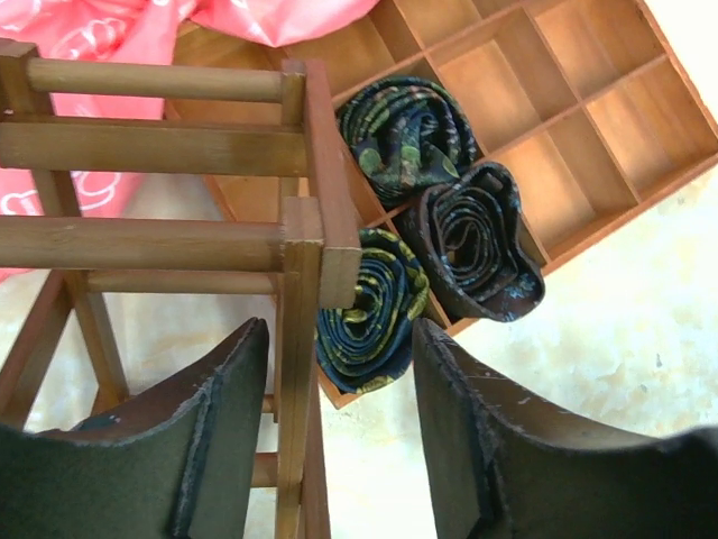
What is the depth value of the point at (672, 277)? The distance between the lens and the point at (672, 277) is 402 mm.
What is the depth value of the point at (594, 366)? The distance between the lens and the point at (594, 366) is 383 mm.
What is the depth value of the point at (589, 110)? The distance between the lens and the point at (589, 110) is 376 mm.
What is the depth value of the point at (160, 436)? The distance between the lens and the point at (160, 436) is 66 mm.
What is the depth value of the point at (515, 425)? The distance between the lens and the point at (515, 425) is 74 mm.
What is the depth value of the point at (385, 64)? The distance between the lens and the point at (385, 64) is 360 mm.
